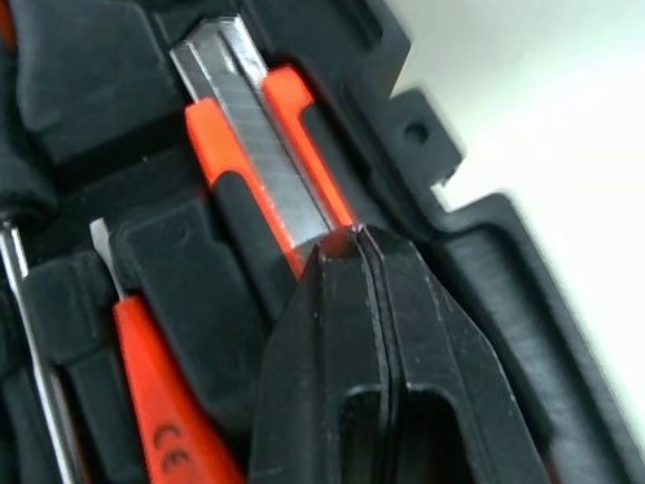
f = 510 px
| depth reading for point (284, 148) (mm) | 106 |
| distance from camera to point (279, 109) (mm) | 106 |
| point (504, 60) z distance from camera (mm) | 130 |
